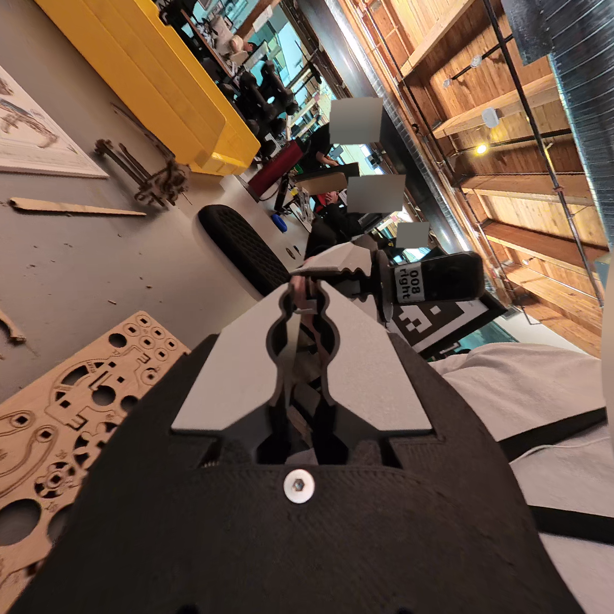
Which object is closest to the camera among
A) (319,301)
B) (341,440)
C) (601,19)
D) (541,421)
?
(341,440)

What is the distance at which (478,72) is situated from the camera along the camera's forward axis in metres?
3.685

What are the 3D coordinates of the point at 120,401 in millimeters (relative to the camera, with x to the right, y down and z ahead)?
(-101, 51, 139)

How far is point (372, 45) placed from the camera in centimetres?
468.6

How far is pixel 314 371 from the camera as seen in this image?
186.3 cm

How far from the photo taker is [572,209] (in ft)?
11.476

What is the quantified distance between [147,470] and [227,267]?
0.991 ft

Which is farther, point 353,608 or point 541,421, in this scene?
point 541,421

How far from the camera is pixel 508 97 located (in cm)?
321.7

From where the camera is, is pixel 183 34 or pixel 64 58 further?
pixel 183 34

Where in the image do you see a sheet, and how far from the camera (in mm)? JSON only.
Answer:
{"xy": [66, 398], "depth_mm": 122}

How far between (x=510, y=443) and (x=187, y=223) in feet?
1.347

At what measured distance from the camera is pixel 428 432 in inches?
2.50

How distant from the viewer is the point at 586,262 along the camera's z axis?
334.1 centimetres

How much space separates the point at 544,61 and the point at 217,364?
4.590 metres

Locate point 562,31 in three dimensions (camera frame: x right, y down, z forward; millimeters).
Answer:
(1647, -1770, 1657)

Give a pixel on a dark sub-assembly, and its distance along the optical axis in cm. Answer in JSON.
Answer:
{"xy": [156, 179], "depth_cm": 25.2}

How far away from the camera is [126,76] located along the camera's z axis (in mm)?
351

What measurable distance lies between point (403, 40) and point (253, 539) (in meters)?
6.946
